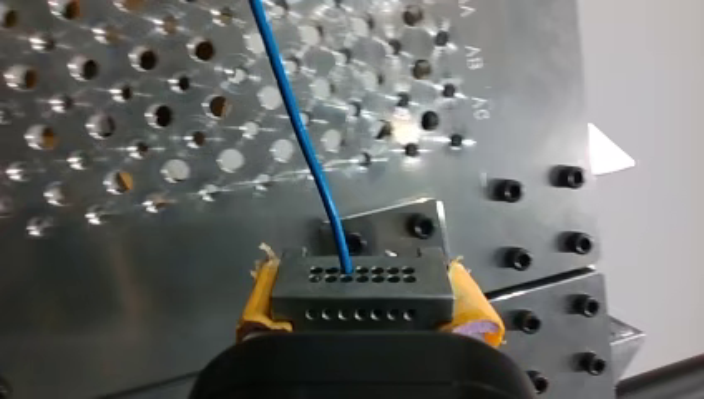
Query: Estimate depth: pixel [565, 180]. (Unit: m) Leave out the unit.
Result: 0.217
Query: Estimate depth: pixel [92, 45]. (Unit: m) Leave out the unit.
Result: 0.172
Query: Estimate depth: pixel [190, 378]. (Unit: m) Leave out the unit.
Result: 0.199
Query: Estimate depth: pixel [683, 68]. (Unit: m) Leave out the unit.
Result: 0.246
